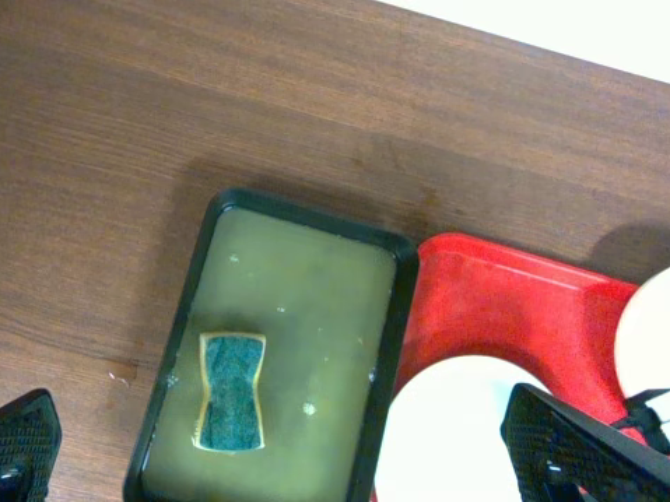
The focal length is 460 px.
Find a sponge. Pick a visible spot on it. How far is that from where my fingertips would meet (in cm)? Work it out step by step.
Where the fingertips would meet: pixel (281, 412), depth ≈ 9.5 cm
Sponge: pixel (232, 350), depth ≈ 37.2 cm
Forward = object depth - fingertip depth = 37.2 - 9.5 = 27.7 cm
Right of the fingertips ≈ -4.2 cm
Down from the fingertips ≈ 4.7 cm
Total distance = √(forward² + right² + down²) = √(27.7² + (-4.2)² + 4.7²) = 28.4 cm
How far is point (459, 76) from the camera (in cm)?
47.5
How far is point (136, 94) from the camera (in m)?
0.431
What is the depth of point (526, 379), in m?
0.420
